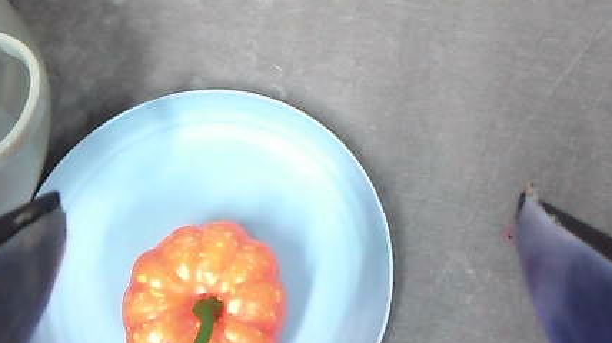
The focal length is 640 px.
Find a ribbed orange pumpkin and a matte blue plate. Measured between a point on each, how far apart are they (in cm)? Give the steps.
Ribbed orange pumpkin: at (206, 306), depth ~ 29.5 cm
Matte blue plate: at (296, 175), depth ~ 38.0 cm
Offset across the image ~ 6.4 cm
Depth offset = 38.0 - 29.5 = 8.5 cm
Distance = sqrt(offset across the image**2 + depth offset**2) = sqrt(6.4**2 + 8.5**2) = 10.6 cm
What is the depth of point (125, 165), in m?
0.38
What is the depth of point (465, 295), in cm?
35.5
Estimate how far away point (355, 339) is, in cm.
33.4
